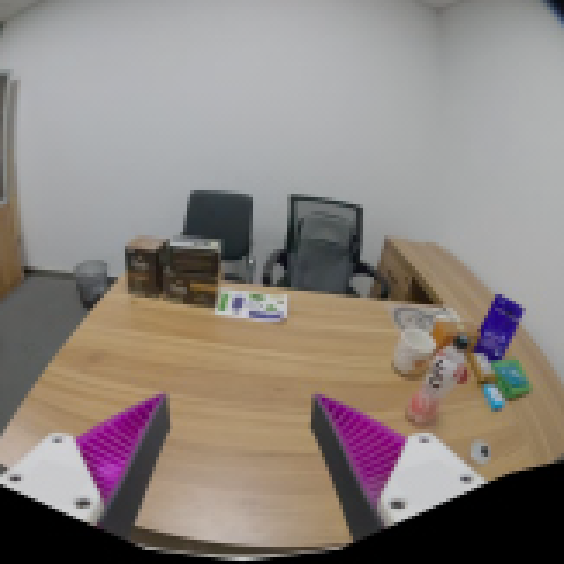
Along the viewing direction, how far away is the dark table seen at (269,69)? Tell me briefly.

This photo doesn't show any dark table.

What's the camera depth reading for pixel (378,67)? Use a full sentence.

From where the picture was taken, pixel (378,67) is about 1.50 m away.

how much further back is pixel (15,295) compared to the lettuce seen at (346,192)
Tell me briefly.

I don't see any lettuce in this image.

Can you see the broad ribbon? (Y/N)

N

Which one is more in the foreground, the wooden tabletop seen at (219,385) or pixel (268,455)? Use a full sentence.

Depth-wise, of the wooden tabletop seen at (219,385) and pixel (268,455), the nearer is pixel (268,455).

Compute the depth of pixel (264,250) in camera coordinates. Tell me briefly.

In camera coordinates, pixel (264,250) has a depth of 2.04 m.

